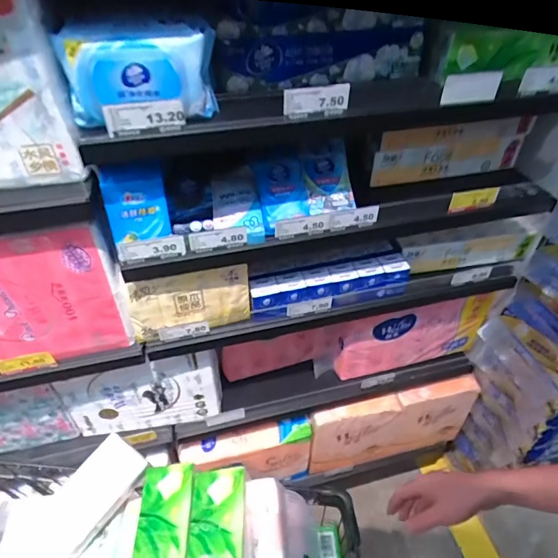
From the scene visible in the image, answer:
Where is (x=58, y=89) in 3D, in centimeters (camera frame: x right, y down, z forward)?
(-27.1, -23.3, 52.3)

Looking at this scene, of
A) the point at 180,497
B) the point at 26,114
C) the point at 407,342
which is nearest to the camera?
the point at 26,114

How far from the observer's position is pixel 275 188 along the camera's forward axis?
711 millimetres

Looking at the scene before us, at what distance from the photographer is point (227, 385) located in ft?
3.616

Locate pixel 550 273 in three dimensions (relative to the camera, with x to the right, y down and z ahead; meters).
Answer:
(0.575, -0.012, 0.899)

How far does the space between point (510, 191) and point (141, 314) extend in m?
0.703

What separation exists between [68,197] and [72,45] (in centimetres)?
18.8

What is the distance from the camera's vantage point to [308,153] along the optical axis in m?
0.714

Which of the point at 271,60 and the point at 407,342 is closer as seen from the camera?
the point at 271,60

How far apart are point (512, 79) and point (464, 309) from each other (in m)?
0.538

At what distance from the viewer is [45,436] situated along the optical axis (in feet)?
3.172

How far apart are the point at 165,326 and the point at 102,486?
0.884 feet

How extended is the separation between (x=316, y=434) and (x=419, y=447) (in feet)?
1.364

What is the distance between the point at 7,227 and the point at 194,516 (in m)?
0.474

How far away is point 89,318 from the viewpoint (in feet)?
2.390

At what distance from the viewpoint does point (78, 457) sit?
92.7 cm

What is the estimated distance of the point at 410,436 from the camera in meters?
1.266

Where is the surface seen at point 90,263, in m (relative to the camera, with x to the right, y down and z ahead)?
(-0.293, -0.024, 0.661)

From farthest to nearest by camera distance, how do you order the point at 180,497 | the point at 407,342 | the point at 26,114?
the point at 407,342 → the point at 180,497 → the point at 26,114

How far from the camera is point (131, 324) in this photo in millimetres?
757

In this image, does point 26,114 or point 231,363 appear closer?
point 26,114

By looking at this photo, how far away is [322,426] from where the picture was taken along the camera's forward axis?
3.659ft

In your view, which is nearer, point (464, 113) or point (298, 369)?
point (464, 113)
